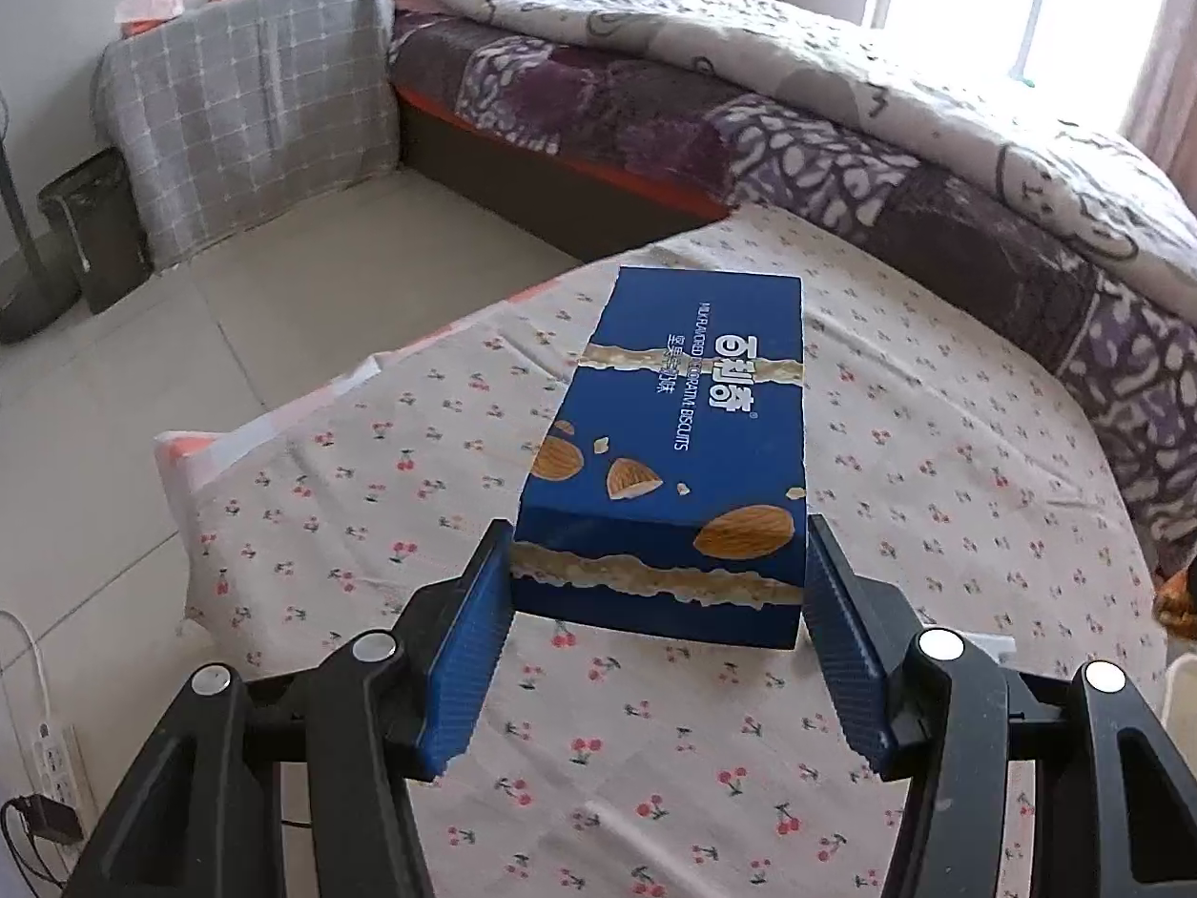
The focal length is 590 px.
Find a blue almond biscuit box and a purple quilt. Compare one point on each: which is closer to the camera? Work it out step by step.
Blue almond biscuit box: pixel (661, 515), depth ~ 10.6 cm
Purple quilt: pixel (1165, 404), depth ~ 46.0 cm
Compare the depths: 10.6 < 46.0
Closer to the camera: blue almond biscuit box
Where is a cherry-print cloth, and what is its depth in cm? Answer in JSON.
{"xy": [661, 817], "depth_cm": 22.8}
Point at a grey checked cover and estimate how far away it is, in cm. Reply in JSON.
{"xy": [258, 102], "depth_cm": 91.5}
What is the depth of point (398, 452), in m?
0.37
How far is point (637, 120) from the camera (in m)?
0.78
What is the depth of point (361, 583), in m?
0.30
